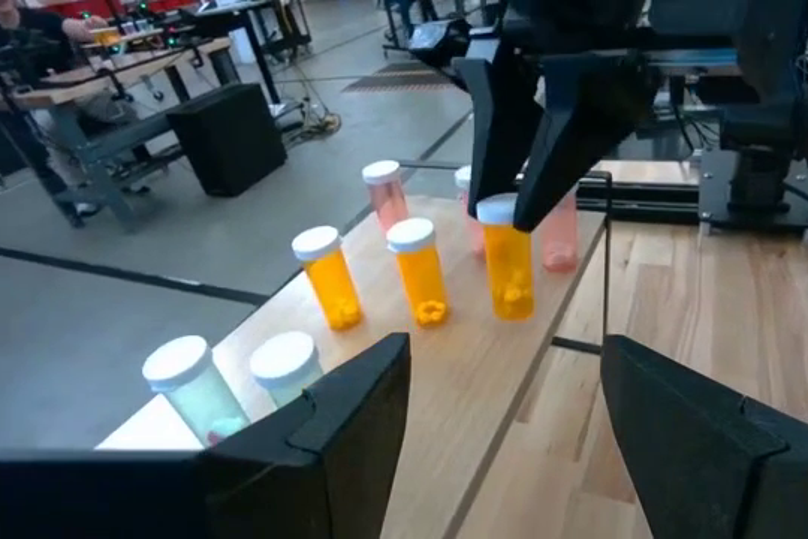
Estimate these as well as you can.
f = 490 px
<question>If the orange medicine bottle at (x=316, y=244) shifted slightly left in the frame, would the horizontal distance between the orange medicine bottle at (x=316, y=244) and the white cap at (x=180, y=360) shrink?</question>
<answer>Yes</answer>
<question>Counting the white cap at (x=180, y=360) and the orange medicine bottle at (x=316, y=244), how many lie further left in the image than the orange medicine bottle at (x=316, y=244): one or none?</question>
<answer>One</answer>
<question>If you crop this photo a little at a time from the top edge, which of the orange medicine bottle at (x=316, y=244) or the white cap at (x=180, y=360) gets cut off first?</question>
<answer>The orange medicine bottle</answer>
